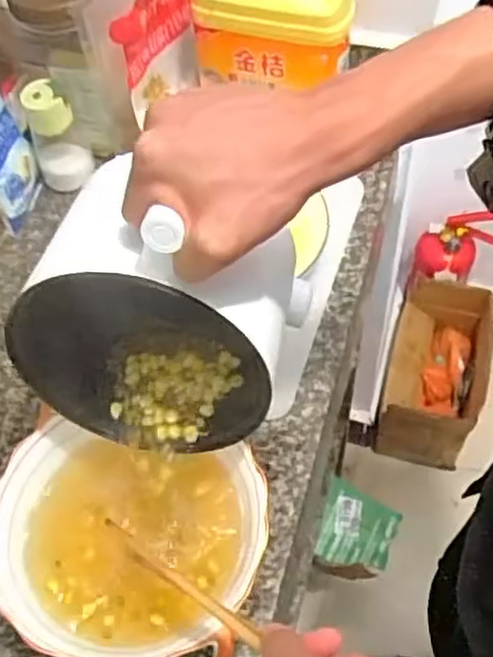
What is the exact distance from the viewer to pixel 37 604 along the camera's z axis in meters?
0.486

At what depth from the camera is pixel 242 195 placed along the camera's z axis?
0.345 meters

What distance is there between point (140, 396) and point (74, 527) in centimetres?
11.6

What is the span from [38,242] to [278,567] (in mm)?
413

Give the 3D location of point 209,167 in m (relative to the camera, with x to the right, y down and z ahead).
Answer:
(-0.018, -0.076, 0.345)

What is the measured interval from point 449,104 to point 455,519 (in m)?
1.185

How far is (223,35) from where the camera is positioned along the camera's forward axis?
0.682 meters

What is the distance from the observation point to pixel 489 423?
1.558 m

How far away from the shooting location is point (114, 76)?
2.329ft

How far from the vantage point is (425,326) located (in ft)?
4.675

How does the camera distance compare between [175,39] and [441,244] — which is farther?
[441,244]

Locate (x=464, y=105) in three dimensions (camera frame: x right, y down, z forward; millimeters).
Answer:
(100, -102, 340)

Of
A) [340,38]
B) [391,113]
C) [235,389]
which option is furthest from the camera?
[340,38]

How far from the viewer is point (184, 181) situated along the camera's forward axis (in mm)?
345

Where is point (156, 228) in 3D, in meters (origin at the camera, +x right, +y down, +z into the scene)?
(-0.044, -0.048, 0.353)

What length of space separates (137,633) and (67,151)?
1.687 feet

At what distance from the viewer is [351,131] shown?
33.8 cm

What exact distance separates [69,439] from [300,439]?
0.191m

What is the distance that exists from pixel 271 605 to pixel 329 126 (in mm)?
362

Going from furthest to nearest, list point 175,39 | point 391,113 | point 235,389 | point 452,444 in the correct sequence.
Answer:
1. point 452,444
2. point 175,39
3. point 235,389
4. point 391,113

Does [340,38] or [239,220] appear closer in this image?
[239,220]

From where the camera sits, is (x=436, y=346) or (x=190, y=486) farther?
(x=436, y=346)

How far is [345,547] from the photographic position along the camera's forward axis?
1084mm
